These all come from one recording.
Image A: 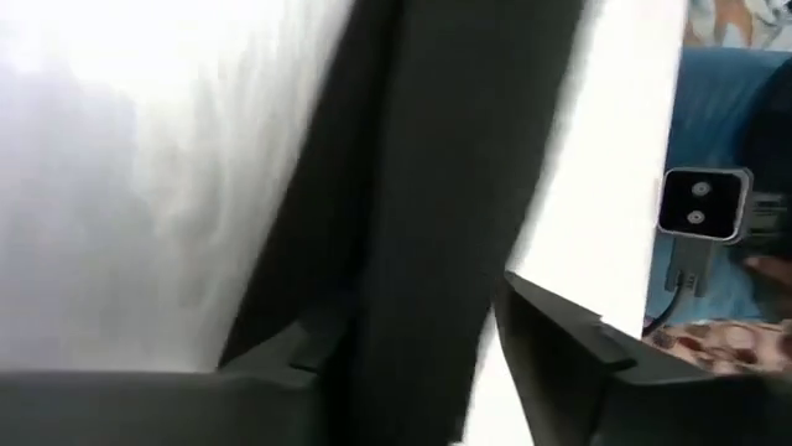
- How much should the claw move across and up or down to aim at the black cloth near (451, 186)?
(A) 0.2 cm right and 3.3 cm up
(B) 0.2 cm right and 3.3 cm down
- A
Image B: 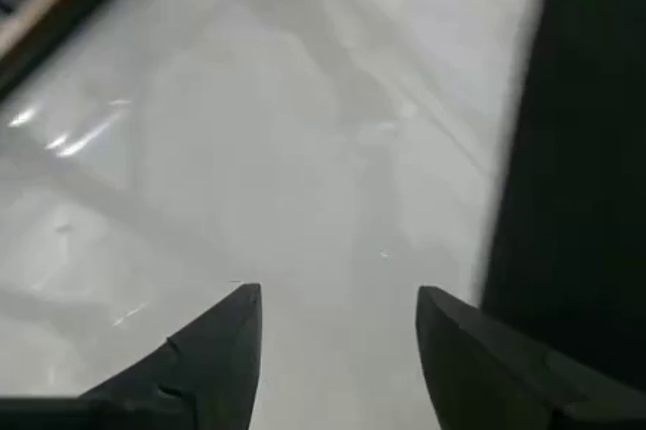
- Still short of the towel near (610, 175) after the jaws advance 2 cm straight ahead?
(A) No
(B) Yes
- B
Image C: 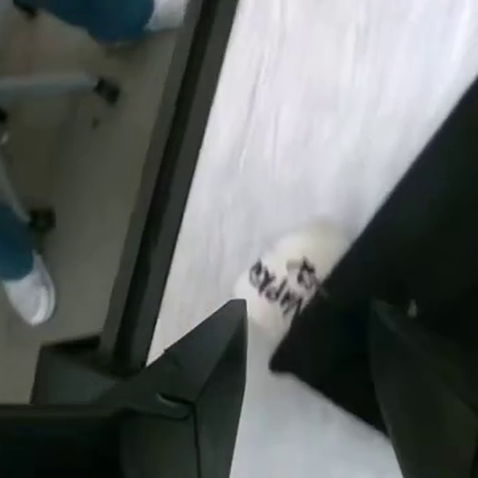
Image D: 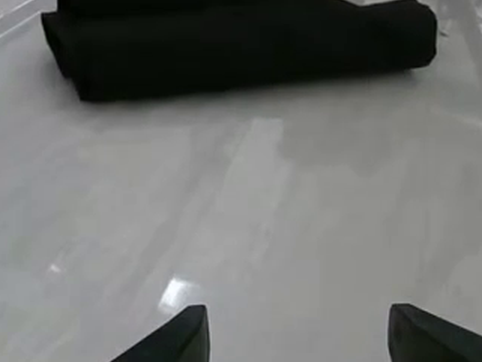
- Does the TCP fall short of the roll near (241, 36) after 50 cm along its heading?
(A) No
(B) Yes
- A
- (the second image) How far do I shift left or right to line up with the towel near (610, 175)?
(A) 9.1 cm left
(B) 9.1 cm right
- B
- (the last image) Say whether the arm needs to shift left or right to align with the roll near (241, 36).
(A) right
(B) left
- B
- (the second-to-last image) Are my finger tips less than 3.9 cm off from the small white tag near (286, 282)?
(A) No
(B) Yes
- B
